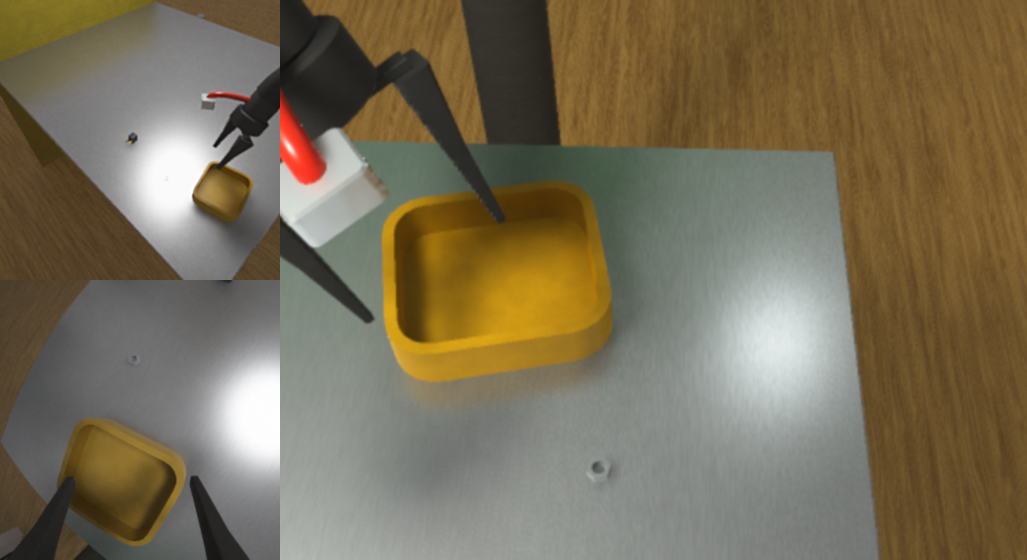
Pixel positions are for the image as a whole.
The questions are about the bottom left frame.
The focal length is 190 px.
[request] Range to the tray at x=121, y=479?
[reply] 235 millimeters.
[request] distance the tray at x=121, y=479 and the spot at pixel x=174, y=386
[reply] 132 millimeters.
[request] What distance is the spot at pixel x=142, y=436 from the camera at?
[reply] 227 millimeters.
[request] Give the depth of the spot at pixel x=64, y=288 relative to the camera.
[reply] 1273 millimeters.
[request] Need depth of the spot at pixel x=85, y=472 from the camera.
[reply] 251 millimeters.
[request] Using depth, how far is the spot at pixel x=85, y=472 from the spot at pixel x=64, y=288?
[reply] 1678 millimeters.
